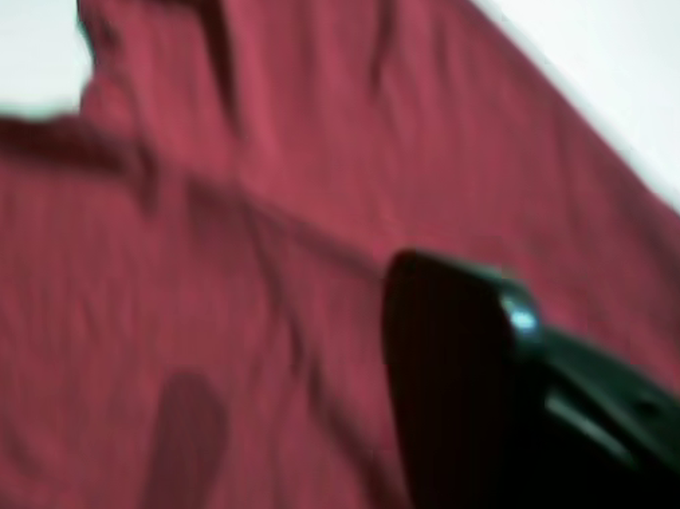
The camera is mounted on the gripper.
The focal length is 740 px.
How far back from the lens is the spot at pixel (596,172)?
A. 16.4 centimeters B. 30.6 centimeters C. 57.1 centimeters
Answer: B
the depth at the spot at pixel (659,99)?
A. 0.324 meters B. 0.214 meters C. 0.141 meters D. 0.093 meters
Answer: A
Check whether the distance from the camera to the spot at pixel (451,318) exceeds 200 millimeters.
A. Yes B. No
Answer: B
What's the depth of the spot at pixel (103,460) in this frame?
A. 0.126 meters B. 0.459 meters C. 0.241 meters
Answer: C
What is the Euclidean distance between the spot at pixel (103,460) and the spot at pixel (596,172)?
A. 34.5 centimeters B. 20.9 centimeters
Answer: B
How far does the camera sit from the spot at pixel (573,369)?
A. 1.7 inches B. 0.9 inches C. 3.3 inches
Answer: C
